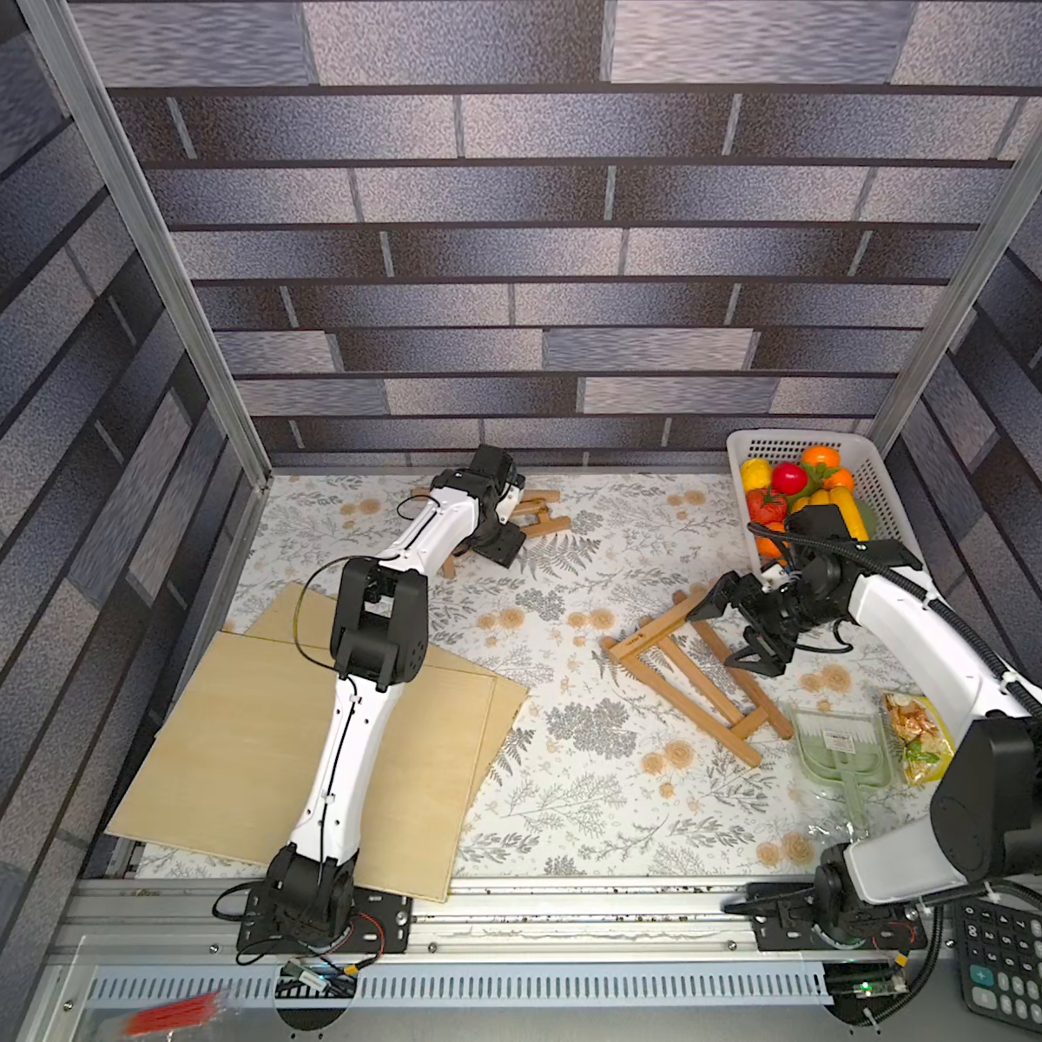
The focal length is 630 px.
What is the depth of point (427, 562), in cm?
70.5
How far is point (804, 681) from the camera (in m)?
0.959
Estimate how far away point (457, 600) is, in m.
1.048
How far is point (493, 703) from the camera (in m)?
0.925
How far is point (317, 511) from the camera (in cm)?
117.7
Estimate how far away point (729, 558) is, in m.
1.106
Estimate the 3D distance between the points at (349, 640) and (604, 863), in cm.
43.7
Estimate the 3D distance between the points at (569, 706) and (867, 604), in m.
0.466
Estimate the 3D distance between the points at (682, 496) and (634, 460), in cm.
13.3
